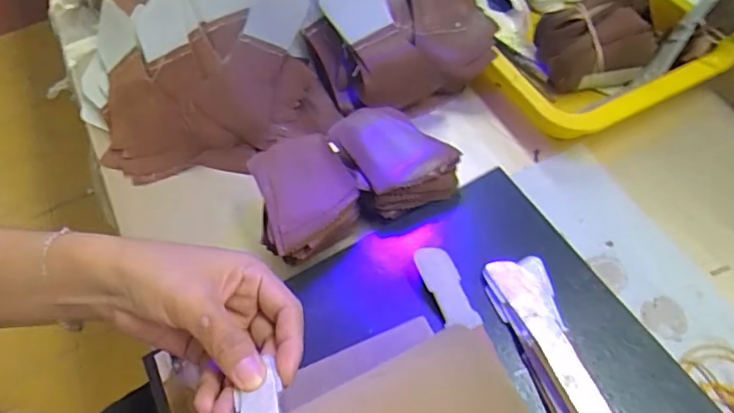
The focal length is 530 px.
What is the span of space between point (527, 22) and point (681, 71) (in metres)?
0.15

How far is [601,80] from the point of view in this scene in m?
0.49

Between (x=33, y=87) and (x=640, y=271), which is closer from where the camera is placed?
(x=640, y=271)

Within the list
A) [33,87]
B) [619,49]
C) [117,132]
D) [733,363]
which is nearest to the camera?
[733,363]

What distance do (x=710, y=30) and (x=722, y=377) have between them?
0.920 ft

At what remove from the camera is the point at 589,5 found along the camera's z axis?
0.46 metres

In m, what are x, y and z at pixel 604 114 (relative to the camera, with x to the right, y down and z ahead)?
(0.194, -0.076, 0.437)

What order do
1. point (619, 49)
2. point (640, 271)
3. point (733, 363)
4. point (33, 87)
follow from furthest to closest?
point (33, 87) > point (619, 49) > point (640, 271) > point (733, 363)

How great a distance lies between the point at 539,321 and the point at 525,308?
1.2 cm

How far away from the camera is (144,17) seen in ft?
1.70

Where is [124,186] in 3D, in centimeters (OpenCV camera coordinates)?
(-22.2, -1.8, 48.8)

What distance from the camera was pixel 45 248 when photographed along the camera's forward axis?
303 mm

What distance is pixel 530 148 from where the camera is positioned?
0.47m

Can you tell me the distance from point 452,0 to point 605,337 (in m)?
0.32

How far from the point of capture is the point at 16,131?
1.66m

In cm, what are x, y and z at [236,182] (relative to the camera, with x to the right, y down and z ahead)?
(-11.7, -2.2, 47.8)

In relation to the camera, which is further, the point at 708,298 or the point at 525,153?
the point at 525,153

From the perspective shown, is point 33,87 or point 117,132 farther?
point 33,87

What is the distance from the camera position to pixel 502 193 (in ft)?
1.37

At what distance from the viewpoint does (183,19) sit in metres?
0.50

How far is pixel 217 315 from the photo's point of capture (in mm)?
276

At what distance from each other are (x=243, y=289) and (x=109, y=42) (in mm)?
355

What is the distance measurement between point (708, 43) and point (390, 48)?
269 mm
